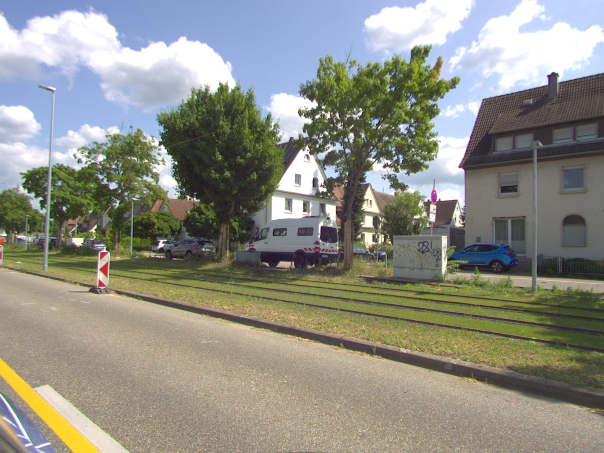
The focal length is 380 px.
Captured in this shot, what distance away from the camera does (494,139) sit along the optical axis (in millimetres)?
24549

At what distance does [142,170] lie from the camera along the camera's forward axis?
3572 cm

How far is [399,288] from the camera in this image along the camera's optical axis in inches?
506

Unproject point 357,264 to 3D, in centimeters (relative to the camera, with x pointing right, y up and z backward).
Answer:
(255, -170, -1724)

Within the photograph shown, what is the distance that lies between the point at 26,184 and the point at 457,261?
48813mm

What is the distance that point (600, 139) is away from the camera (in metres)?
20.8

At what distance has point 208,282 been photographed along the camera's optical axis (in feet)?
46.4

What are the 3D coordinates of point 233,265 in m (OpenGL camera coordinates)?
(-3.78, -2.13, -21.05)

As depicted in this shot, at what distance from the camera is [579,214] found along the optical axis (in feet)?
68.1

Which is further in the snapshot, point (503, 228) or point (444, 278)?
point (503, 228)

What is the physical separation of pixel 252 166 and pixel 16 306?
14.4 metres

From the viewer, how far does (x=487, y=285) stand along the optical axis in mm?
12563

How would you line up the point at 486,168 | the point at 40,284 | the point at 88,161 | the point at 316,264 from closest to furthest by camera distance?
the point at 40,284
the point at 316,264
the point at 486,168
the point at 88,161

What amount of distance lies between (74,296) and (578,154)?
969 inches

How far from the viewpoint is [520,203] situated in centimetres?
2274

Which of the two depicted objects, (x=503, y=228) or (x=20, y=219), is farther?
(x=20, y=219)

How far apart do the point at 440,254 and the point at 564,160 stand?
13.5 metres

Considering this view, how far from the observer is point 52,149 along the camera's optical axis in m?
18.6

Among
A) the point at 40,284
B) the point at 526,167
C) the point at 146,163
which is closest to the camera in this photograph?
the point at 40,284

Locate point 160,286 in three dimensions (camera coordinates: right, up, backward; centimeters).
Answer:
(-462, -191, -1243)

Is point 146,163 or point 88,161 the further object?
point 146,163

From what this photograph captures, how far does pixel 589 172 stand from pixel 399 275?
46.7 feet

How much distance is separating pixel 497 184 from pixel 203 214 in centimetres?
2799
